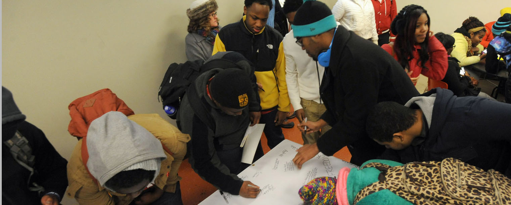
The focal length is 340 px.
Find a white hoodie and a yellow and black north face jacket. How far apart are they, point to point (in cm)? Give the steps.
White hoodie: at (300, 73), depth ≈ 194.2 cm
Yellow and black north face jacket: at (260, 58), depth ≈ 208.6 cm
Difference in the image plane ≈ 24.9 cm
Depth difference = 208.6 − 194.2 = 14.4 cm
Straight-line distance = √(difference in the image plane² + depth difference²) = √(24.9² + 14.4²) = 28.8 cm
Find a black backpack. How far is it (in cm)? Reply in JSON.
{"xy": [184, 81], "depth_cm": 162.7}
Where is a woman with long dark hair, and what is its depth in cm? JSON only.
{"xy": [416, 44], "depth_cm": 204.2}
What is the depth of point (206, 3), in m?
2.39
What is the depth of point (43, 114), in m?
1.91
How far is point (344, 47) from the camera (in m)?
1.40
